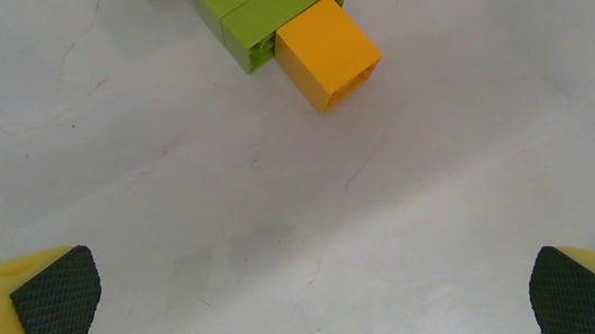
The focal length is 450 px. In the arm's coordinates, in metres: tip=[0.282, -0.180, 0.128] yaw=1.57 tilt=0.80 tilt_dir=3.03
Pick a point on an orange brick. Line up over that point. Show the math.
Orange brick: at (327, 50)
Where the gripper would land: (287, 266)
Gap right in the picture ~ 0.016 m
Gap up in the picture ~ 0.090 m
Picture right, in the arm's axes = (cos(yaw), sin(yaw)) = (cos(1.57), sin(1.57)) = (0.001, 1.000)
Picture up, in the arm's axes = (-sin(yaw), cos(yaw)) = (-1.000, 0.001)
Move = gap right * picture right + gap up * picture up = 0.016 * (0.001, 1.000) + 0.090 * (-1.000, 0.001) = (-0.090, 0.016) m
Goal = tip + move = (0.282, -0.180) + (-0.090, 0.016) = (0.192, -0.164) m
Distance to move = sqrt((-0.090)**2 + 0.016**2) = 0.091 m
Lined up before the move (within 0.02 m)? 0.091 >= 0.02, so no
